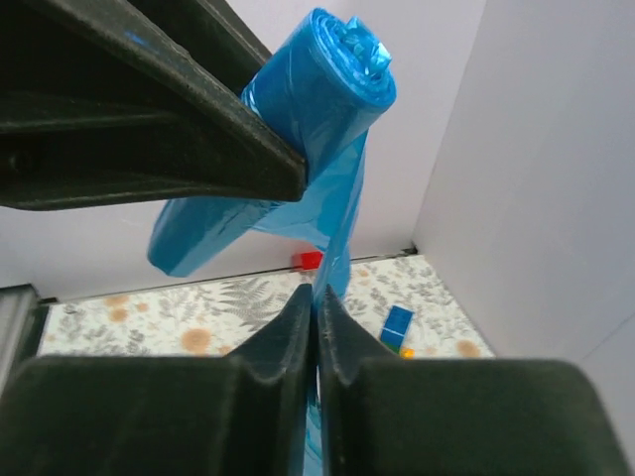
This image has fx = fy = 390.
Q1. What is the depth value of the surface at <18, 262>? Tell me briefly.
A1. About 631 mm.

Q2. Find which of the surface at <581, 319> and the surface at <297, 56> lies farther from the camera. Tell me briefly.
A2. The surface at <581, 319> is deeper.

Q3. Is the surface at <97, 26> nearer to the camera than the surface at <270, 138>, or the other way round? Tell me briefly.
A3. I'd say the surface at <97, 26>.

